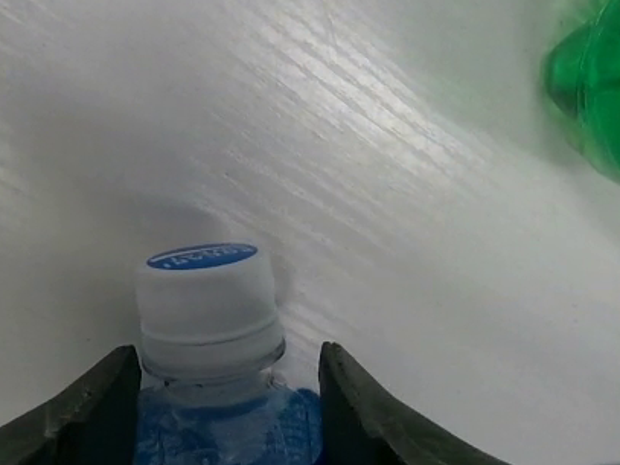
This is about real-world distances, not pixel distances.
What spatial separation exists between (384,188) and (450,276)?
0.120ft

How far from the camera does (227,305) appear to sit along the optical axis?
12.9cm

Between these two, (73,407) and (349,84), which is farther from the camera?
(349,84)

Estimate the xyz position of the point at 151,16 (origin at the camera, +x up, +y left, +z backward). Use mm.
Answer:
(48, 35, -135)

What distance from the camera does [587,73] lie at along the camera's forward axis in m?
0.148

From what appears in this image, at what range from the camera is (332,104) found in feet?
0.507

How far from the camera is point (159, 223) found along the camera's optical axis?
0.149 metres

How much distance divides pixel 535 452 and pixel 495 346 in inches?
2.06

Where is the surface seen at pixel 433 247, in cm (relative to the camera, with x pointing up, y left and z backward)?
(-0.5, -3.5, -17.7)

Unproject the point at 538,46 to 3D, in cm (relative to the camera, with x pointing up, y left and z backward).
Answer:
(4.8, -5.9, -16.7)

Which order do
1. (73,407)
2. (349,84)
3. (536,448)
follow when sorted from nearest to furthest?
(73,407)
(349,84)
(536,448)

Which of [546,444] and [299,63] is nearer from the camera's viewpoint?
[299,63]

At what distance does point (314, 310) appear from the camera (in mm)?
171

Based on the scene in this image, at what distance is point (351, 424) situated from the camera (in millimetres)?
101

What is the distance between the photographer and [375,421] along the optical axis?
9.4 centimetres

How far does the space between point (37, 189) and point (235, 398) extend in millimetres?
67

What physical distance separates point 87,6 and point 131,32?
0.011 metres

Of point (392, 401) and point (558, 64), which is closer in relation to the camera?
point (392, 401)

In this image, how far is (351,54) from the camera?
152 mm

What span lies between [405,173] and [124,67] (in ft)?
0.254

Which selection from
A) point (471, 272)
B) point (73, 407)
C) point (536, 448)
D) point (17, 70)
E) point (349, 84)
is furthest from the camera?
point (536, 448)

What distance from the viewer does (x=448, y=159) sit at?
17.0 cm

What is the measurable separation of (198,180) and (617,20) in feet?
0.330
